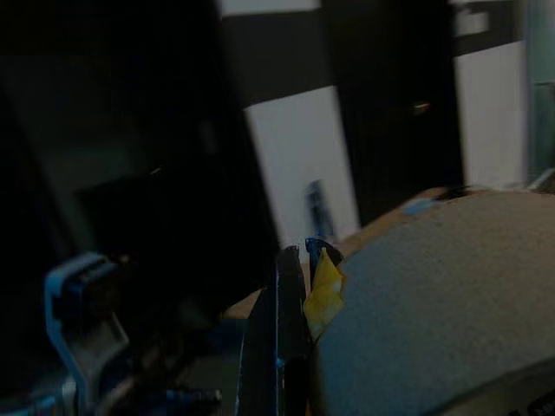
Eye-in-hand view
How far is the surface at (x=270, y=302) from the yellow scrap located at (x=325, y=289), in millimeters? I'd say 16 millimeters.
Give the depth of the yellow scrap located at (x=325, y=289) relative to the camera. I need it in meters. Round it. Approximately 0.07 meters.
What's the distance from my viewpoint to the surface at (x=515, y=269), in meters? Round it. That's 0.06 meters.
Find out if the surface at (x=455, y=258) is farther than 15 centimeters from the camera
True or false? False.
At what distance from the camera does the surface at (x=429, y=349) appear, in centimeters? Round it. I'd say 6 centimeters.
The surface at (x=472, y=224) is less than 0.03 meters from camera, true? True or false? False.
